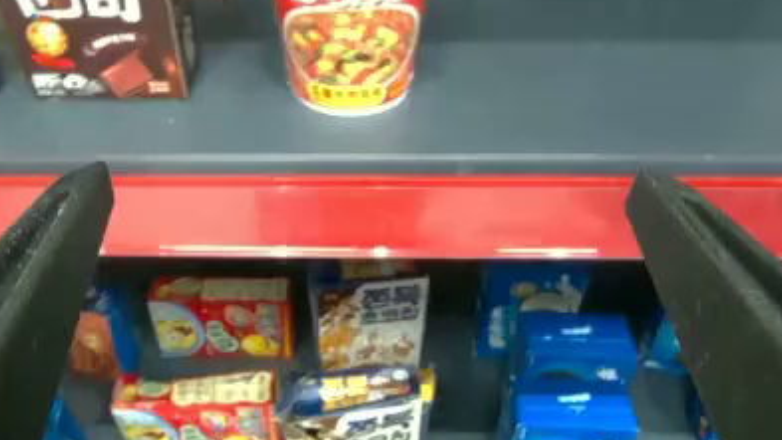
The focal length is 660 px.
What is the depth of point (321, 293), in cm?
58.7
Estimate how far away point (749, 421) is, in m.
0.091
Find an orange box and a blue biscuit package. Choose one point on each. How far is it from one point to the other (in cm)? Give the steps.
Orange box: pixel (219, 317), depth ~ 66.0 cm
Blue biscuit package: pixel (524, 285), depth ~ 62.2 cm
Offset across the image ~ 29.5 cm
Depth offset = 66.0 - 62.2 = 3.8 cm
Distance = sqrt(offset across the image**2 + depth offset**2) = sqrt(29.5**2 + 3.8**2) = 29.7 cm
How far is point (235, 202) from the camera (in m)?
0.317
